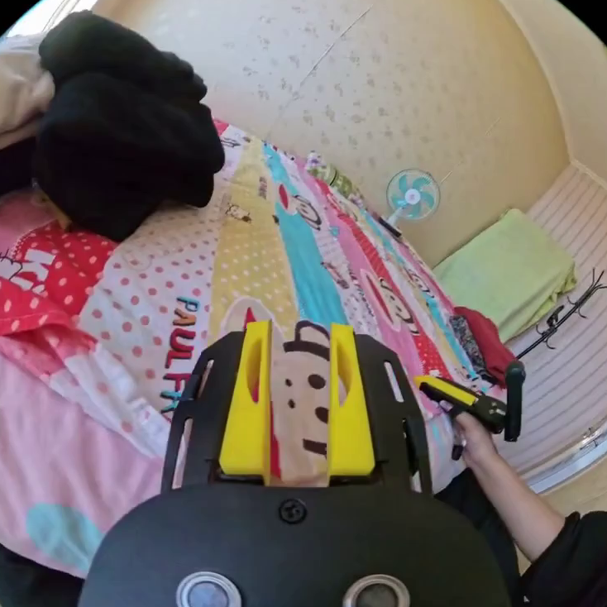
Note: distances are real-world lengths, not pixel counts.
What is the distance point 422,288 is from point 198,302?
1175 millimetres

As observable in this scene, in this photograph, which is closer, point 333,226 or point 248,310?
point 248,310

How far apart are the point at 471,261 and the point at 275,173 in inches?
101.24

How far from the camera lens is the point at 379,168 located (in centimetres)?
181.2

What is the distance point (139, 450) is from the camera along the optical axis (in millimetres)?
129

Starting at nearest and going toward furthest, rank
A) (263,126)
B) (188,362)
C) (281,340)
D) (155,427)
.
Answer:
(155,427), (188,362), (281,340), (263,126)

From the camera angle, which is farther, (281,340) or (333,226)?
(333,226)

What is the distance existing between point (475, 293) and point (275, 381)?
2859mm

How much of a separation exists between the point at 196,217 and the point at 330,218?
67.8 cm

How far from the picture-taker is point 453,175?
1.879 m

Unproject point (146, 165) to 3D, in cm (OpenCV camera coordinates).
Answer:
(-20.4, -18.8, 24.1)

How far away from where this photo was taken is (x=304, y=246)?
0.578 meters

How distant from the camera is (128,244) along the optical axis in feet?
0.875

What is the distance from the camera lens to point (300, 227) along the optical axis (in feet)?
2.164

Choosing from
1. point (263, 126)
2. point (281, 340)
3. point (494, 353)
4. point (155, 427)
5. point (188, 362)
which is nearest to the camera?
point (155, 427)

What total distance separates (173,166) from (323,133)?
1758 millimetres

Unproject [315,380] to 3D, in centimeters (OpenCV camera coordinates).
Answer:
(1.5, 9.9, 28.9)

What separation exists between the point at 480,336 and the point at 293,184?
1139mm

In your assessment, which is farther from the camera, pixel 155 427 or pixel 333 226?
pixel 333 226

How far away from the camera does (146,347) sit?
195 mm

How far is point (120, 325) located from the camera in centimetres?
19.1

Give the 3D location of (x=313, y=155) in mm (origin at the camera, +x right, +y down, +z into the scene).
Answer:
(71, -1157, 1635)

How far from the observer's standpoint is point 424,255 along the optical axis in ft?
8.504
